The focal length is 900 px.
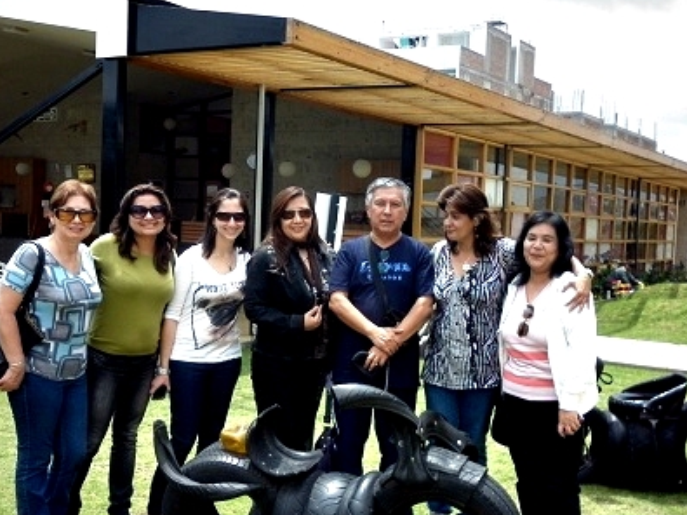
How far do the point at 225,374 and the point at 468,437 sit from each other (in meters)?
1.03

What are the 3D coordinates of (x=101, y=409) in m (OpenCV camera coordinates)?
(-0.98, 0.62, 3.63)

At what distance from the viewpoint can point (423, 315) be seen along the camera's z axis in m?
3.49

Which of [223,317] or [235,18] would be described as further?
[235,18]

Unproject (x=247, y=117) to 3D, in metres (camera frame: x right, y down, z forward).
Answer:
(-1.42, -2.08, 13.51)

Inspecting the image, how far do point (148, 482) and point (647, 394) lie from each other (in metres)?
2.75

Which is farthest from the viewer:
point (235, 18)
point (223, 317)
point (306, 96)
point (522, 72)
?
point (522, 72)

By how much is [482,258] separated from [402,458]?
0.94m

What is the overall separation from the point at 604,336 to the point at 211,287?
27.8 feet

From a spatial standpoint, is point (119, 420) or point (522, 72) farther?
point (522, 72)

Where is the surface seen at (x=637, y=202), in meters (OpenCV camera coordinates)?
(6.84, -1.27, 21.03)

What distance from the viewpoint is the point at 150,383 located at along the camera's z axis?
3.74 m

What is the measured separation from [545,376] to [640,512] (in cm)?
152

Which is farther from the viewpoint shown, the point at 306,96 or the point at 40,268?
the point at 306,96

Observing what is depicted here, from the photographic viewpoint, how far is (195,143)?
16.3 m

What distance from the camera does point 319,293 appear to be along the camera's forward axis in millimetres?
3589

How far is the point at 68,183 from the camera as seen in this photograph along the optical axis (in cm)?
343

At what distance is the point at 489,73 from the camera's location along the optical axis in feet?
115

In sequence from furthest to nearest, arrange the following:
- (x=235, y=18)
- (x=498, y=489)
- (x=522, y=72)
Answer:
(x=522, y=72) > (x=235, y=18) > (x=498, y=489)

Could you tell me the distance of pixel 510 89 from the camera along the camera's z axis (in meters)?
28.8

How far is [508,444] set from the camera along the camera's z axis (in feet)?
11.7

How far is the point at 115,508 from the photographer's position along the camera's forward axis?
387cm

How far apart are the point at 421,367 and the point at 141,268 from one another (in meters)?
1.24
